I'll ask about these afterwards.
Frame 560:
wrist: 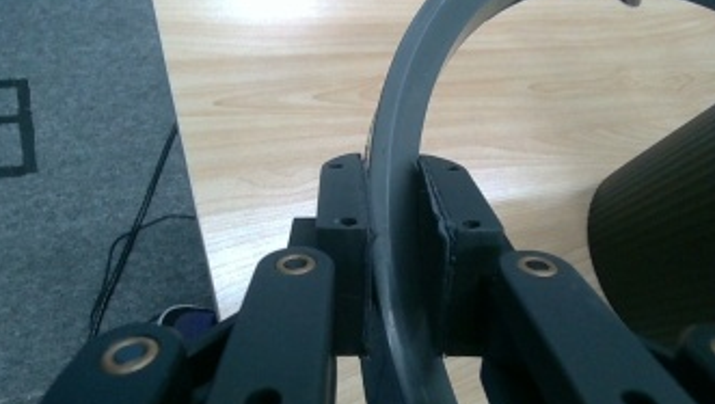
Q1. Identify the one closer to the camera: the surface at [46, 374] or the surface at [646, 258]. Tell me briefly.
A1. The surface at [646, 258] is closest.

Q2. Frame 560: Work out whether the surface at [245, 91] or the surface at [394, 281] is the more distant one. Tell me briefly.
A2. The surface at [245, 91] sits farther back.

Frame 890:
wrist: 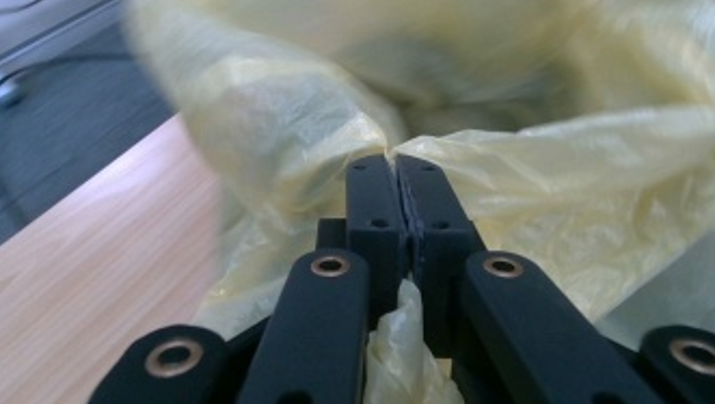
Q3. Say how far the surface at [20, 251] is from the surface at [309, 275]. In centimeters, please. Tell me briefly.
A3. It comes to 49.1 centimeters.

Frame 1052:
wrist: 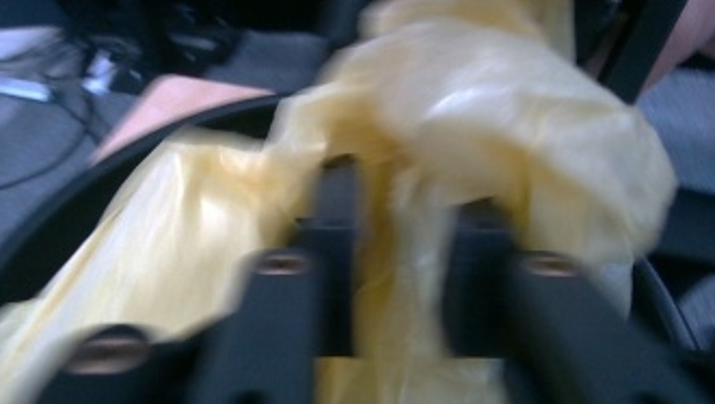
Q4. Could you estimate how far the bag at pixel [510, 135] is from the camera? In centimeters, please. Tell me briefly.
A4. About 9.1 centimeters from the camera.

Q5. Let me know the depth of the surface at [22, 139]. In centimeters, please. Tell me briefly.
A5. About 151.1 centimeters.

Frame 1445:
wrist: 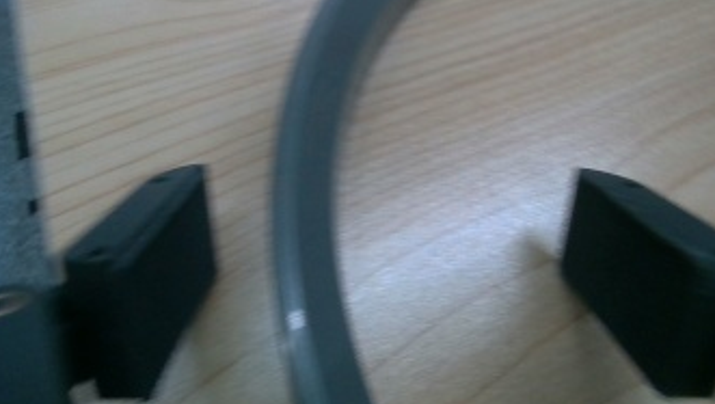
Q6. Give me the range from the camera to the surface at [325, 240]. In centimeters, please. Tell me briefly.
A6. 8.4 centimeters, roughly.

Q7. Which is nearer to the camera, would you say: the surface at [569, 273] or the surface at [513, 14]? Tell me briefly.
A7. It's the surface at [569, 273].

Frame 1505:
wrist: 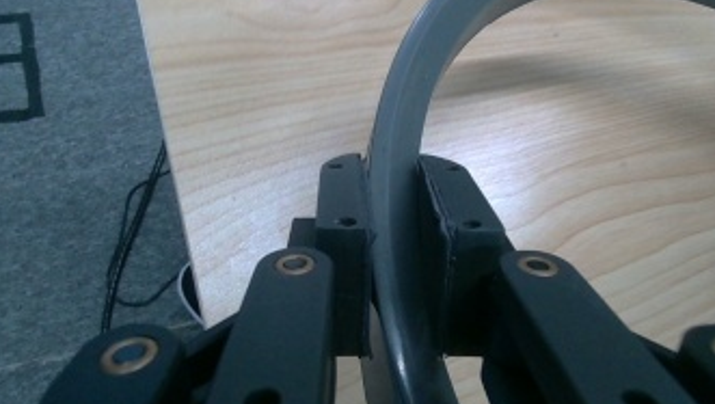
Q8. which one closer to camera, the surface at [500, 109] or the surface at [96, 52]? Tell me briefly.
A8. The surface at [500, 109], by the look of it.

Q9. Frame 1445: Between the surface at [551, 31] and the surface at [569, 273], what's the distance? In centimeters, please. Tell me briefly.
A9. The distance is about 7.2 centimeters.

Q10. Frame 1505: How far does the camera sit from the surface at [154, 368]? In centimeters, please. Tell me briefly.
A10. 5.7 centimeters or so.

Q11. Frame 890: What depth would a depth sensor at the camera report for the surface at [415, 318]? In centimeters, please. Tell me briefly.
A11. 8.4 centimeters from the camera.

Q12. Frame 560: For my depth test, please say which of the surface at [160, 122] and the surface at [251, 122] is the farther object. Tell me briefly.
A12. Farther: the surface at [160, 122]

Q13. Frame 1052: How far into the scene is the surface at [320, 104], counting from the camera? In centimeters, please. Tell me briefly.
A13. 10.7 centimeters, roughly.

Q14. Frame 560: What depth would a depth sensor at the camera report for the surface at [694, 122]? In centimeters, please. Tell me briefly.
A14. 33.6 centimeters, roughly.

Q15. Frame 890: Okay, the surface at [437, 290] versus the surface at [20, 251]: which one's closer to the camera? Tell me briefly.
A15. The surface at [437, 290] sits closer.

